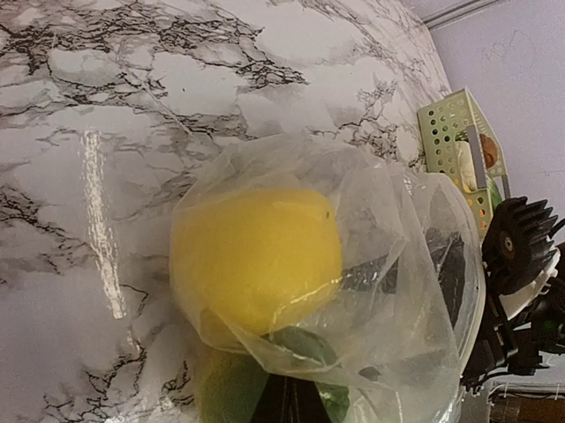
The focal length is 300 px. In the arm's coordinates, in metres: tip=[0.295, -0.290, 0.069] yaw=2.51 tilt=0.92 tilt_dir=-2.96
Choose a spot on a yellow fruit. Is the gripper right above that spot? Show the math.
Yellow fruit: at (256, 257)
Where the gripper would land: (207, 340)
Offset right in the image ≈ -0.013 m (as if seen from straight overhead; perspective puts the point's pixel right of the landing spot)
Offset up in the image ≈ 0.040 m
Image right, in the arm's axes = (cos(yaw), sin(yaw)) = (cos(2.51), sin(2.51)) = (-0.807, 0.590)
Image up, in the arm's axes = (-sin(yaw), cos(yaw)) = (-0.590, -0.807)
Move = offset right * image right + offset up * image up = -0.013 * (-0.807, 0.590) + 0.040 * (-0.590, -0.807) = (-0.013, -0.040) m
New position = tip + move = (0.295, -0.290) + (-0.013, -0.040) = (0.282, -0.330) m
Length of the move = sqrt((-0.013)^2 + (-0.040)^2) = 0.042 m
Lined up (within 0.02 m)? 0.042 >= 0.02, so no
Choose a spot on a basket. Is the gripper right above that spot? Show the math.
Basket: at (454, 119)
Where the gripper would land: (207, 340)
Offset right in the image ≈ 0.298 m
Offset up in the image ≈ 0.219 m
Image right, in the arm's axes = (cos(yaw), sin(yaw)) = (cos(2.51), sin(2.51)) = (-0.807, 0.590)
Image up, in the arm's axes = (-sin(yaw), cos(yaw)) = (-0.590, -0.807)
Move = offset right * image right + offset up * image up = 0.298 * (-0.807, 0.590) + 0.219 * (-0.590, -0.807) = (-0.370, -0.001) m
New position = tip + move = (0.295, -0.290) + (-0.370, -0.001) = (-0.075, -0.291) m
Length of the move = sqrt((-0.370)^2 + (-0.001)^2) = 0.370 m
Lined up (within 0.02 m)? 0.370 >= 0.02, so no
